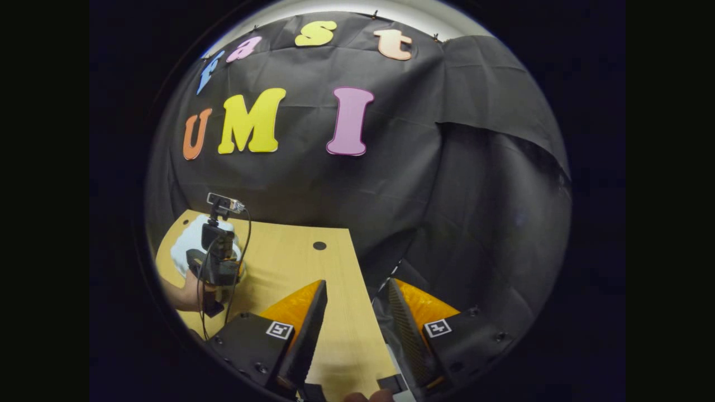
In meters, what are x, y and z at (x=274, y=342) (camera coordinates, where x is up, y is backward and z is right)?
(-0.065, -0.059, -0.037)

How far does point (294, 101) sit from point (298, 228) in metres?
0.668

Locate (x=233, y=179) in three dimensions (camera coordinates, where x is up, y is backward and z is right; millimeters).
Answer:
(206, -705, -567)

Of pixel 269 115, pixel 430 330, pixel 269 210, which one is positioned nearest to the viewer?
pixel 430 330

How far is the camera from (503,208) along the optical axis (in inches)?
19.96

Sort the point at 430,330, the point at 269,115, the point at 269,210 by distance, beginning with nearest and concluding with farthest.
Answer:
the point at 430,330 → the point at 269,115 → the point at 269,210

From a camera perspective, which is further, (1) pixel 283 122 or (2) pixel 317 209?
(2) pixel 317 209

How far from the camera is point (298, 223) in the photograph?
2.864 ft

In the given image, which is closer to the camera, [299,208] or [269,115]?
[269,115]

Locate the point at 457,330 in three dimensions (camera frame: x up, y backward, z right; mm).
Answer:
(-62, -63, 50)

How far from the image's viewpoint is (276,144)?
0.686m

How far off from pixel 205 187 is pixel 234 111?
425 millimetres

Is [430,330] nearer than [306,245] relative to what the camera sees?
Yes

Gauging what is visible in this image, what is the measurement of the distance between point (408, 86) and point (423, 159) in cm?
43.0

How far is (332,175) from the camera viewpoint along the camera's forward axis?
787 mm

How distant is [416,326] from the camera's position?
0.262 ft

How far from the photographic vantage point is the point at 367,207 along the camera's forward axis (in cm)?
89.2

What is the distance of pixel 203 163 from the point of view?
23.57 inches

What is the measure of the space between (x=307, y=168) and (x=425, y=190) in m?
0.604

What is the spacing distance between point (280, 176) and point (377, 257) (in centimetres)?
73.3

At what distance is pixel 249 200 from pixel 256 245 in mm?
264

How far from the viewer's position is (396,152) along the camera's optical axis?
78.7cm

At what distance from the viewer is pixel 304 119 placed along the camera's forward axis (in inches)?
25.55
